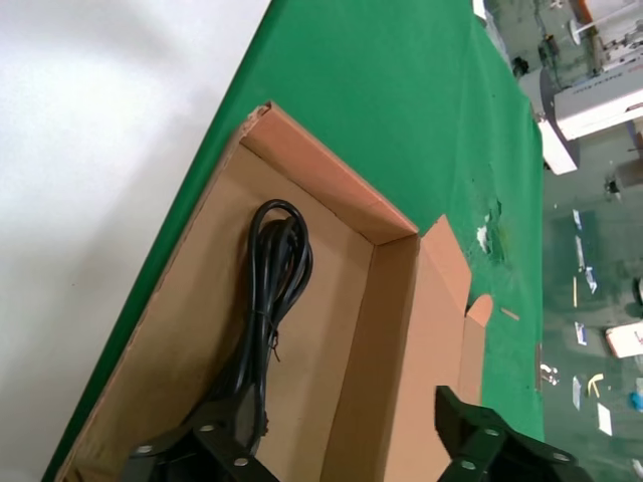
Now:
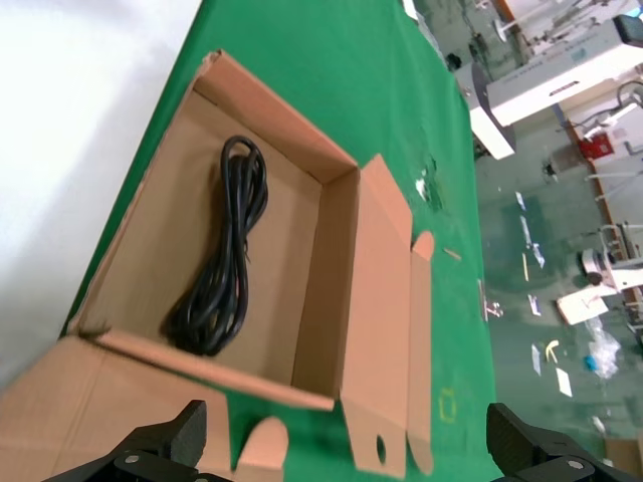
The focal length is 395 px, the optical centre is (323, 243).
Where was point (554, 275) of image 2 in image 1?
[604, 300]
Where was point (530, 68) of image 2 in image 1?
[607, 80]
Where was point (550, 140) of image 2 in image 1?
[617, 155]
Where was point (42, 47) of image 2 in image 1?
[62, 104]
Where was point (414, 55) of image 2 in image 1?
[487, 78]
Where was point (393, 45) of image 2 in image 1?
[466, 68]
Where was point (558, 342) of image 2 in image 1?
[602, 376]
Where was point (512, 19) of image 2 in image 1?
[590, 21]
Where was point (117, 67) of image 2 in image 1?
[148, 121]
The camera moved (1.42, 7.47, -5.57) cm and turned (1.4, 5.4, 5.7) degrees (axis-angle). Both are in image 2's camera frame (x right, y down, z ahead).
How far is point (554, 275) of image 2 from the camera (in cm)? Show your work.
In image 1: (604, 300)
Lens distortion: small
Without the rotation = (604, 300) rotated by (-1.4, -5.4, -5.7) degrees = (556, 281)
Parallax in y = 281 − 275 = 6 px, too small to triangulate
Depth by eye ≈ 391.5 cm
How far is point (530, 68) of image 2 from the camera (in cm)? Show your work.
In image 1: (607, 80)
Lens distortion: small
Without the rotation = (607, 80) rotated by (-1.4, -5.4, -5.7) degrees = (536, 76)
Parallax in y = 76 − 68 = 8 px, too small to triangulate
Depth by eye ≈ 273.6 cm
